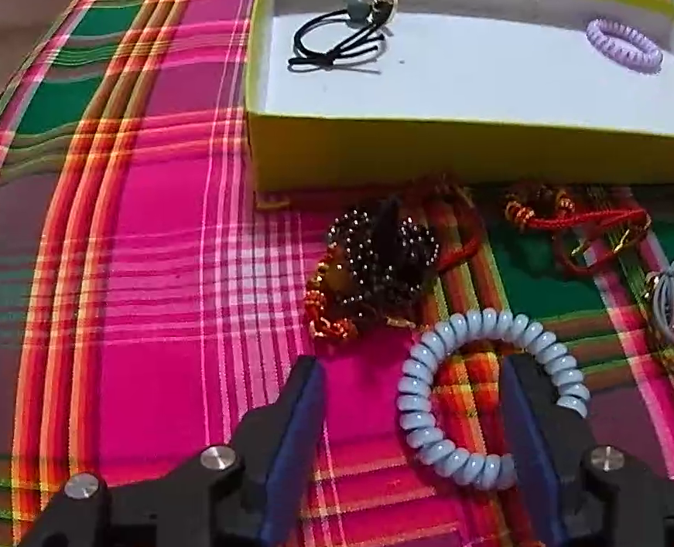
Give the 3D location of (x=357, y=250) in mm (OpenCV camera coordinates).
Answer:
(6, -6, 133)

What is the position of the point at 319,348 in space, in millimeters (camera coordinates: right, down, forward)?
(-5, 21, 135)

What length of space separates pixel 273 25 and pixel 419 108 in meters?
0.10

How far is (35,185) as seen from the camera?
0.16 meters

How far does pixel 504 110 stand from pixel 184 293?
0.15 m

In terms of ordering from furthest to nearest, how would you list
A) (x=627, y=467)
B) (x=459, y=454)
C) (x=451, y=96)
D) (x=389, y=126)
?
(x=451, y=96)
(x=389, y=126)
(x=459, y=454)
(x=627, y=467)

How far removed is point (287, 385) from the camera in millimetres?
105

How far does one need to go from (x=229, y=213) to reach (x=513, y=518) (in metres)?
0.13

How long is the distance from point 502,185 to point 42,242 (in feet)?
0.56

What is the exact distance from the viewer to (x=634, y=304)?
144 mm

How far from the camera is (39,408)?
0.390 ft

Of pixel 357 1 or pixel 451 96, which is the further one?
pixel 357 1

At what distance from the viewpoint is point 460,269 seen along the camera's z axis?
15.0cm

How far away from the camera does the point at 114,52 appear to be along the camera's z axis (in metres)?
0.21

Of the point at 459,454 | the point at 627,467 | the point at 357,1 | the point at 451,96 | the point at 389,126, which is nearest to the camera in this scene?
the point at 627,467

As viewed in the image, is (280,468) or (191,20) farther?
(191,20)

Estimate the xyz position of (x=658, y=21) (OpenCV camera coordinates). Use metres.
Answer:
(0.217, -0.176, 0.240)

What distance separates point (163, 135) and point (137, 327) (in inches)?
3.25

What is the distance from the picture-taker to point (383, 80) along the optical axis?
19.8cm

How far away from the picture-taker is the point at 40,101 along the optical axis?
18.7 centimetres

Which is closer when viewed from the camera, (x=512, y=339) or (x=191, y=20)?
(x=512, y=339)

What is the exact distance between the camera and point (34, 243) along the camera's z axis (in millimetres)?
147

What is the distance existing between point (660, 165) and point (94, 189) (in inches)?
8.85
